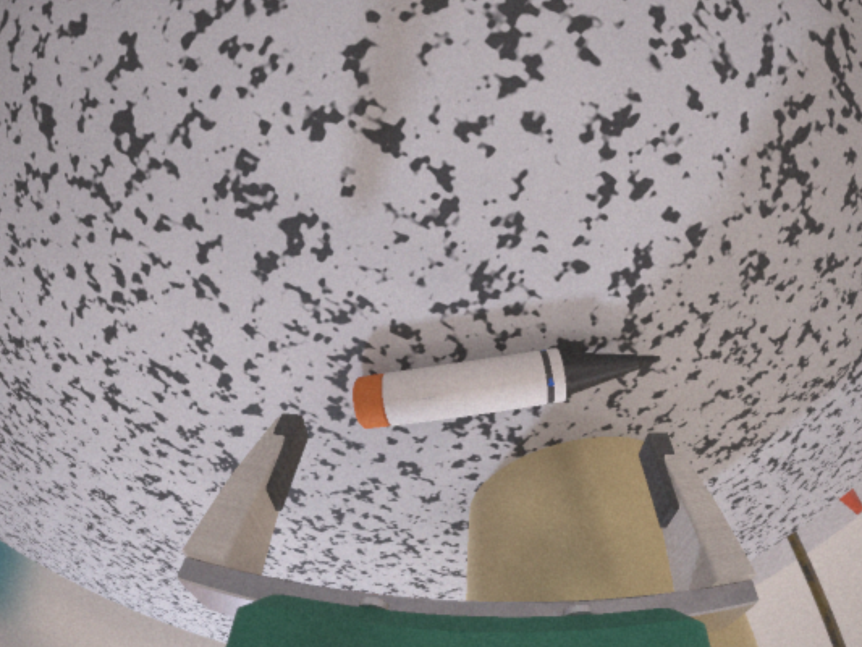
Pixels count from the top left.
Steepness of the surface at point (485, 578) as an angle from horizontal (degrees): 86
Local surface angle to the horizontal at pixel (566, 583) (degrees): 86
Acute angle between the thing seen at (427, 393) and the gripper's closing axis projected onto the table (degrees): 11
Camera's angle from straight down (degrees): 35
